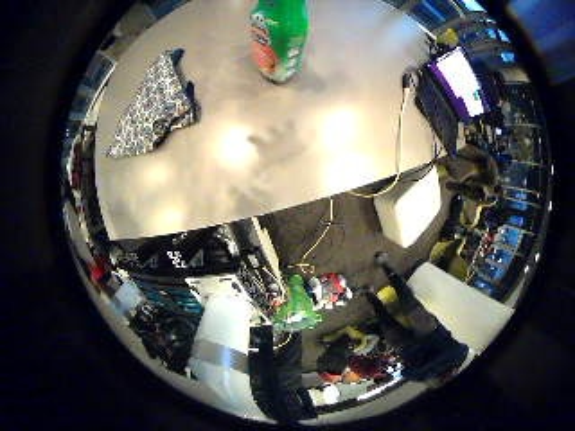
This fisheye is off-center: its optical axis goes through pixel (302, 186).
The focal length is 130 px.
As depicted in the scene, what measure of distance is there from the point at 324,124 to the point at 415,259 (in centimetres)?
249.1

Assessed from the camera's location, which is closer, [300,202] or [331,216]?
[300,202]

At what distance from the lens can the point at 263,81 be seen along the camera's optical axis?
0.237 meters

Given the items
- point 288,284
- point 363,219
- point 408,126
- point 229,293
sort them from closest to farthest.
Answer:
point 229,293 < point 408,126 < point 288,284 < point 363,219

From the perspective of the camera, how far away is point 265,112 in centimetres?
24.6

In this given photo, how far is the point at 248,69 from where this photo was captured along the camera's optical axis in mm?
226

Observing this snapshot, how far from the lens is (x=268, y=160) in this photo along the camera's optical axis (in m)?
0.257

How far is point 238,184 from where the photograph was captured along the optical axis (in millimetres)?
247

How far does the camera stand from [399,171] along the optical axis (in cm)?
33.5

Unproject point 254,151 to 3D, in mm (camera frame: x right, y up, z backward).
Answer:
(-102, 56, -249)

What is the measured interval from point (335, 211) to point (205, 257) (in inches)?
37.70

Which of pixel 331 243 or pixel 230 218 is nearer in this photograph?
pixel 230 218

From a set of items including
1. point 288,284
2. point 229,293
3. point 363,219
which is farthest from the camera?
point 363,219

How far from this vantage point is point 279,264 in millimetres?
1016

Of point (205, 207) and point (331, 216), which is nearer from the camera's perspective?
point (205, 207)

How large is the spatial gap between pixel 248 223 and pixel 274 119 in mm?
513

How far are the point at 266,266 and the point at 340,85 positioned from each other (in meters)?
0.824

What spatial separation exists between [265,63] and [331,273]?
59.98 inches

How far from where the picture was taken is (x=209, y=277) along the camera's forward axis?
189 mm

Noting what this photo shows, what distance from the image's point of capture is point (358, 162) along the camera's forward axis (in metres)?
0.302

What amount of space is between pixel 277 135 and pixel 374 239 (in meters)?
1.422

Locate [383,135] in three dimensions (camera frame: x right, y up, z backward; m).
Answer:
(0.199, 0.117, -0.314)

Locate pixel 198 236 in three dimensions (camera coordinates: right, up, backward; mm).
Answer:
(-356, -182, -347)
